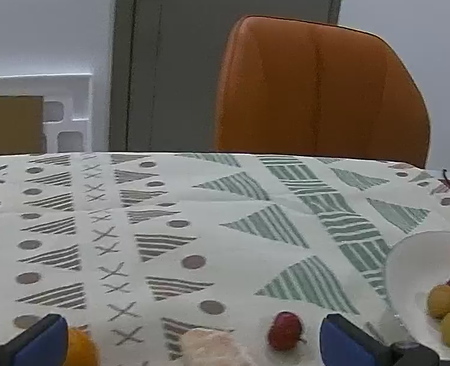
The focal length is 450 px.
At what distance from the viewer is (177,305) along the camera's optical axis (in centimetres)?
29.4

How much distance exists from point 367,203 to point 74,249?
31.1 centimetres

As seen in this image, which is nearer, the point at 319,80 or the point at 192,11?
the point at 319,80

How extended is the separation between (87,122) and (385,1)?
3.900 ft

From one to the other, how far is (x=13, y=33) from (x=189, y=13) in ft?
2.148

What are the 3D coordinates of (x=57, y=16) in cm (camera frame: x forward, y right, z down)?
(147.1, -60.0, -61.5)

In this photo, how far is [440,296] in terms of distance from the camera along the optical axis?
0.307 meters

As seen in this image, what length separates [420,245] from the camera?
0.352 meters

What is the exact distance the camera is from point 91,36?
1539 millimetres

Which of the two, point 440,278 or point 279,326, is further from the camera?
point 440,278

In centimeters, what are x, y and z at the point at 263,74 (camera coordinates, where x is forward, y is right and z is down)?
(75.6, 6.7, -18.8)

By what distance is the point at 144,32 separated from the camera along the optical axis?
5.191ft

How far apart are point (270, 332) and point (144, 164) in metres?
0.277

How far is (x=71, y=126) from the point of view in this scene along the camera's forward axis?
1631mm

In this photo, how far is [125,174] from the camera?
467 mm

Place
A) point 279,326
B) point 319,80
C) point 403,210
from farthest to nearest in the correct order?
point 319,80
point 403,210
point 279,326

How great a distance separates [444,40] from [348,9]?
1.927ft

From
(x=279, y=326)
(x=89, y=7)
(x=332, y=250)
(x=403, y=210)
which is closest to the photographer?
(x=279, y=326)

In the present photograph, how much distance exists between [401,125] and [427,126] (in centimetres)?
5.8

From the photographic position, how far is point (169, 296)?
0.987 feet

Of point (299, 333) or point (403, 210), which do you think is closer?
point (299, 333)

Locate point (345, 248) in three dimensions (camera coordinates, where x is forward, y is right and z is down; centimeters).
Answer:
(38.8, 10.8, 5.7)

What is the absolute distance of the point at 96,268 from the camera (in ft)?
1.040
